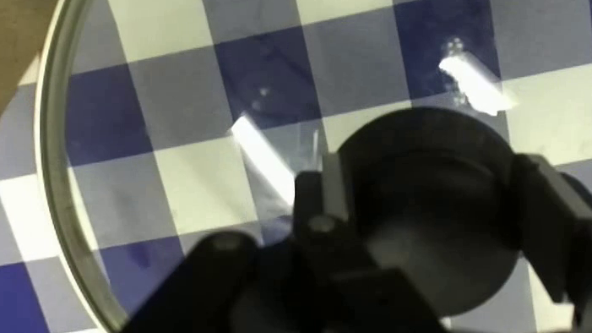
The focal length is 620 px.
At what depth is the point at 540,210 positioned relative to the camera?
0.148m

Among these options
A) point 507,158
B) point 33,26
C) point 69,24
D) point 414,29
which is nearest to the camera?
point 507,158

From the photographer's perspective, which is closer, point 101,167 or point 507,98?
point 507,98

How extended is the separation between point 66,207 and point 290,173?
0.108 meters

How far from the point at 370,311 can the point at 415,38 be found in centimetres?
19.0

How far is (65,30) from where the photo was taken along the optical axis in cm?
19.7

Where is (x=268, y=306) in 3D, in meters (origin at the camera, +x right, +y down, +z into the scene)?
(-0.005, 0.026, 0.117)

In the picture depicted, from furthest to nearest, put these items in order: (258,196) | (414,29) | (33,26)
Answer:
(33,26)
(258,196)
(414,29)

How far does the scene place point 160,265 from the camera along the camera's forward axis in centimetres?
31.3

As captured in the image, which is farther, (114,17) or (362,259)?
(114,17)

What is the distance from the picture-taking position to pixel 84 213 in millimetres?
308

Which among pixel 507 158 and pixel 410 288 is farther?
pixel 507 158

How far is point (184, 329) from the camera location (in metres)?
0.097

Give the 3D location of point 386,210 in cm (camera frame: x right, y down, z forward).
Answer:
(2.2, 1.1, 15.2)

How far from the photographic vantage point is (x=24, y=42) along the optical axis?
1.063 metres

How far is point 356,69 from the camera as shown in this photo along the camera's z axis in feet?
0.889

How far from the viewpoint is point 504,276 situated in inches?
6.20

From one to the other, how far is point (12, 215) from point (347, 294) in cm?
26.0

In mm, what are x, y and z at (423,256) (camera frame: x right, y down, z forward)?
(32, 22, 155)

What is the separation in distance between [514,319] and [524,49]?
0.132m

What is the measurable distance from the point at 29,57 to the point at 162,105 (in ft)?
2.925

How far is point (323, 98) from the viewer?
0.277 m
